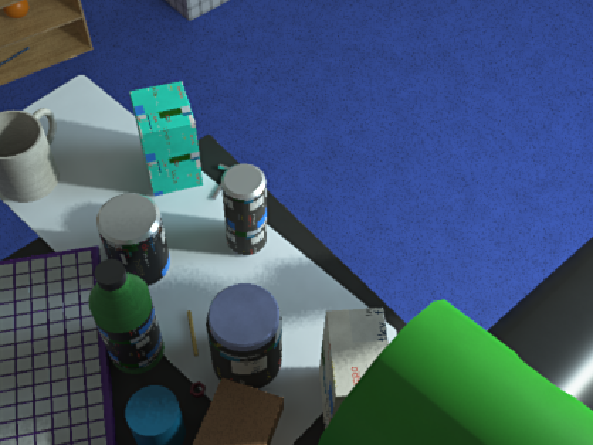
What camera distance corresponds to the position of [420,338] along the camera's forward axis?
318mm

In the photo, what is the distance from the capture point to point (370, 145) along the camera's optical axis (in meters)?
2.32

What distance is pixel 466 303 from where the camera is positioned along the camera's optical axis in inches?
79.54

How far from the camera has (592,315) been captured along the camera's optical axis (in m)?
0.36

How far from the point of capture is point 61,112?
1146 millimetres

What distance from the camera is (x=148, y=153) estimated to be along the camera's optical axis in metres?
0.99

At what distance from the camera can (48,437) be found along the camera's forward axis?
86.0 cm

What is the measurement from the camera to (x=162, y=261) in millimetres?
965

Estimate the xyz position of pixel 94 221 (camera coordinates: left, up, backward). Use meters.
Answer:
(0.269, 0.001, -1.040)

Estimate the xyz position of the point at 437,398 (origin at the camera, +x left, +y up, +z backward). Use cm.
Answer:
(-5.6, -7.0, -30.3)

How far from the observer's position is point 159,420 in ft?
2.67

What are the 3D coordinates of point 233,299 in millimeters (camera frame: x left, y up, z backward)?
(68, -84, -839)
